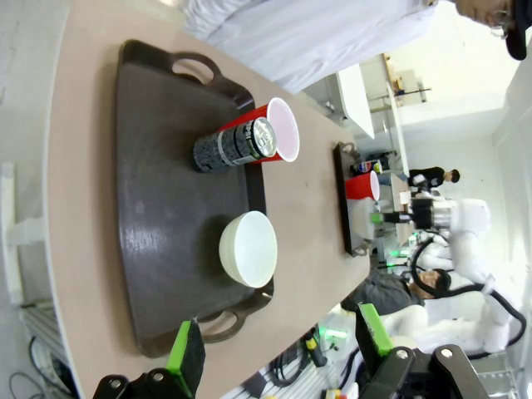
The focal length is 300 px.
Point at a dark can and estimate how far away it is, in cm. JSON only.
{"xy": [250, 141], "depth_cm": 35.3}
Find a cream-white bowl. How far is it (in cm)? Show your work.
Pixel: (248, 241)
Edge pixels: (248, 212), (248, 285)
Size in pixels = 285 - 212 = 73 px
Physical size ≈ 10.3 cm
Depth = focal length · physical size / size in pixels = 300 · 10.3 / 73 = 42.3 cm
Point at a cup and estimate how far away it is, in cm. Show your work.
Pixel: (362, 186)
Edge pixels: (362, 174), (362, 198)
Size in pixels = 198 - 174 = 24 px
Physical size ≈ 8.0 cm
Depth = focal length · physical size / size in pixels = 300 · 8.0 / 24 = 100.0 cm
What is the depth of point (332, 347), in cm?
107.7
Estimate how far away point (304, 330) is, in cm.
66.0
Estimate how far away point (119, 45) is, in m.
0.322
